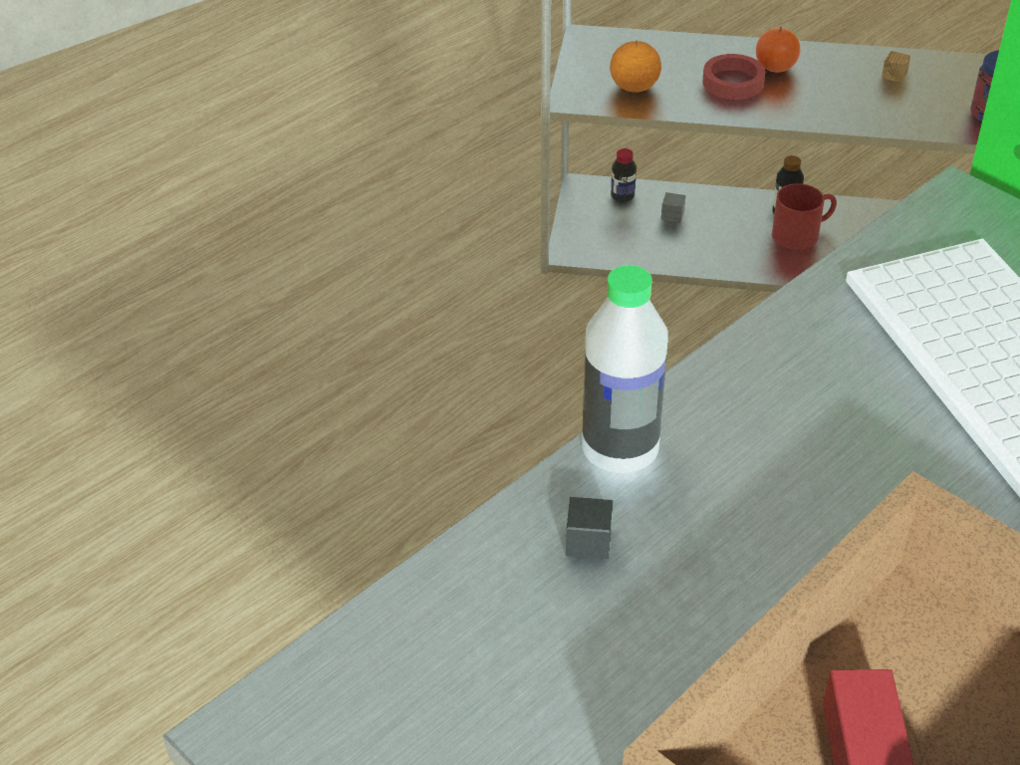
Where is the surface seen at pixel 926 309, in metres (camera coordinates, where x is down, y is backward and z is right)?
(-0.059, -1.252, 0.337)

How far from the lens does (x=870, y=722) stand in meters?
0.938

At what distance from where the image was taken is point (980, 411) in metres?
1.166

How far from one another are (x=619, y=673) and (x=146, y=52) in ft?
8.424

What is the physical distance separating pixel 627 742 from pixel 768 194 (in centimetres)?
201.3

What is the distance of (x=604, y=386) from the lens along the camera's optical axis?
1.094 m

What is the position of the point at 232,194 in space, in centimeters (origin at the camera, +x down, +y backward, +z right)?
(-35.2, -290.9, -52.1)

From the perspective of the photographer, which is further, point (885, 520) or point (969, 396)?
point (969, 396)

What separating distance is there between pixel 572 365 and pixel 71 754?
3.292 feet

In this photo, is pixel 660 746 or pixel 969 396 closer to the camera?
pixel 660 746

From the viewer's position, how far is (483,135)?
3.040 meters

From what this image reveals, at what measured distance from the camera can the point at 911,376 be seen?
1.220 metres

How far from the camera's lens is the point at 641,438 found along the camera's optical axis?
1.127 m

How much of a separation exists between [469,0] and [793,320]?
231.2cm

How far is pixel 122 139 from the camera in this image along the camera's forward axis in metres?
3.042

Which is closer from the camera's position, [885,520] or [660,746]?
[660,746]

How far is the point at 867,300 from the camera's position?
127.4 cm

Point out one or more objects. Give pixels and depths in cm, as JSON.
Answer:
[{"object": "block", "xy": [589, 527], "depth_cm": 106.9}]
